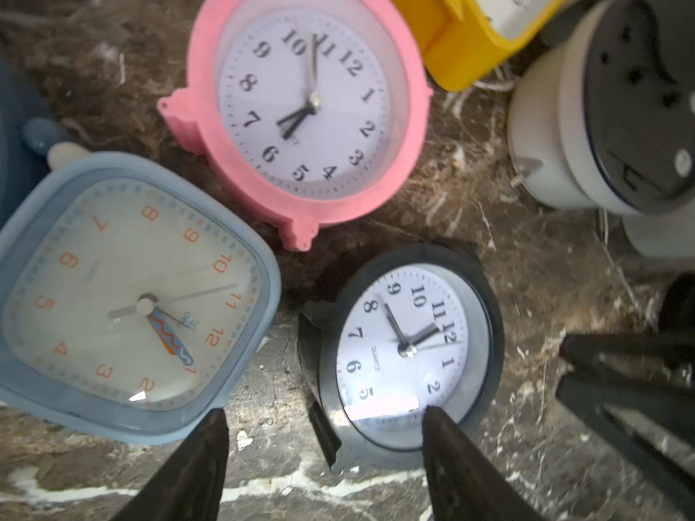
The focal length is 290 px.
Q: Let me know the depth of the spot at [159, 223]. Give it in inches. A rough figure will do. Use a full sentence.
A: From where the picture was taken, the spot at [159, 223] is about 4 inches away.
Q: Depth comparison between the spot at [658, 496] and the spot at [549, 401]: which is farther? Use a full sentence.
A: For the spot at [658, 496] versus the spot at [549, 401], the deeper object is the spot at [658, 496].
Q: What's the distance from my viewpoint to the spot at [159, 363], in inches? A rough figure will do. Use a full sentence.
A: The picture puts the spot at [159, 363] at a depth of 4 inches.
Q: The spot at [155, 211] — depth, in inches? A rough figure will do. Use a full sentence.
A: In camera coordinates, the spot at [155, 211] has a depth of 4 inches.
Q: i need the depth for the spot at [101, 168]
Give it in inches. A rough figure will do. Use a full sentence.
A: The range from the camera to the spot at [101, 168] is 4 inches.
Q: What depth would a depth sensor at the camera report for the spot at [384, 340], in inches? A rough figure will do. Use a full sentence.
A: Along the camera's viewing axis, the spot at [384, 340] is 6 inches out.
